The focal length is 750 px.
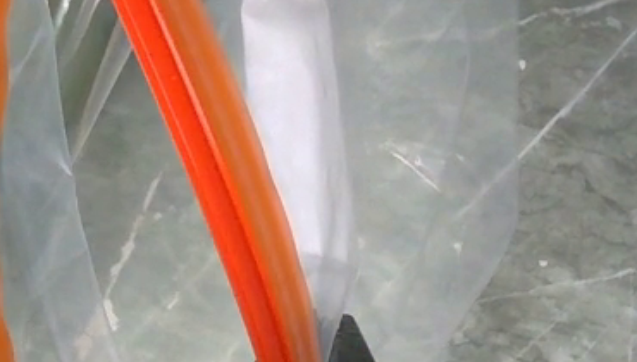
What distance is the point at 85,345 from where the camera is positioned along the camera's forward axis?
408 millimetres

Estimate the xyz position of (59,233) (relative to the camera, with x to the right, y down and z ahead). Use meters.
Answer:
(-0.143, 0.030, 0.418)

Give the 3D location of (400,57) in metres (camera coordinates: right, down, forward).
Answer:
(0.045, -0.066, 0.411)

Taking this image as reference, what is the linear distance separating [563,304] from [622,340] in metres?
0.035

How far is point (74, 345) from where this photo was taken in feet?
1.339

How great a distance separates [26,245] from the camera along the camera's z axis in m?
0.415

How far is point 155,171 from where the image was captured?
423 millimetres

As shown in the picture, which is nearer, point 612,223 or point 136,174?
point 612,223

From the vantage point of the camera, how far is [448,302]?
390 mm

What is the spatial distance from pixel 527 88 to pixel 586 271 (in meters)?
0.103

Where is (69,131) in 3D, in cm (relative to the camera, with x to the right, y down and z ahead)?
(-13.9, -2.7, 42.9)

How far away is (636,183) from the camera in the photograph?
389 mm

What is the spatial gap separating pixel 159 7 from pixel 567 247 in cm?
34.0

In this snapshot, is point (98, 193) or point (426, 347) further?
point (98, 193)

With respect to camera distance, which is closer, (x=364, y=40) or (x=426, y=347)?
(x=426, y=347)

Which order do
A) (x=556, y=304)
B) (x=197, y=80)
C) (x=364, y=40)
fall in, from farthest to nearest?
(x=364, y=40), (x=556, y=304), (x=197, y=80)

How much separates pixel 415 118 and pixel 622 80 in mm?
113

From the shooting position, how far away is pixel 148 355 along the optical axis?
0.405 meters

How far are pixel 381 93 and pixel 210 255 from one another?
0.128 meters

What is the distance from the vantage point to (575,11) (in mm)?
410

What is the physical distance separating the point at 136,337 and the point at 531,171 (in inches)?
9.12

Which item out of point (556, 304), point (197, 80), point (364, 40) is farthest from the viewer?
point (364, 40)

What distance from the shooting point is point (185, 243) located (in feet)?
1.356
